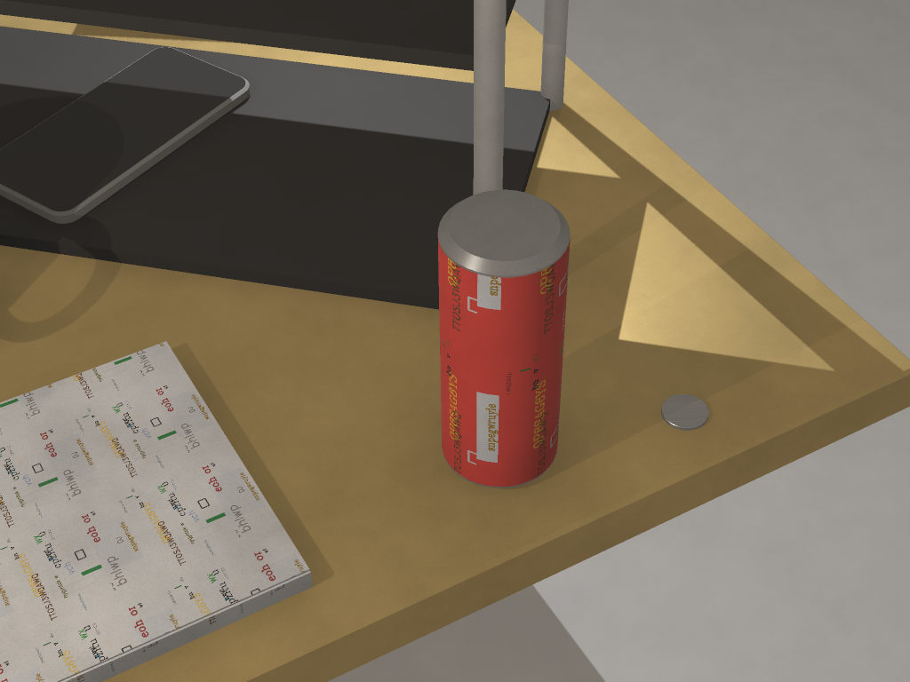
Could you check if the coin at x=684, y=412 is closer to the camera than 2 meters? -> yes
what is distance between the phone at x=115, y=133 and the coin at x=684, y=412
Tell me briefly. -> About 0.363 meters apart.
How far from the camera would you say the phone at x=115, y=133 is? Tell me briefly. -> Estimated at 0.841 meters.
Camera-to-spot at x=299, y=519 range? Tell me briefly. -> The spot at x=299, y=519 sits about 0.659 meters away.
In this picture, how far from the camera is the can at x=501, y=335? Tell me briefly. -> Maybe 0.601 meters.
Which is closest to the camera between the spot at x=137, y=59 and the spot at x=267, y=606? Tell me briefly. -> The spot at x=267, y=606, I think.
How far is the spot at x=512, y=471 from me, looking through this camera? Tell me briefly. -> It's roughly 0.659 meters from the lens.
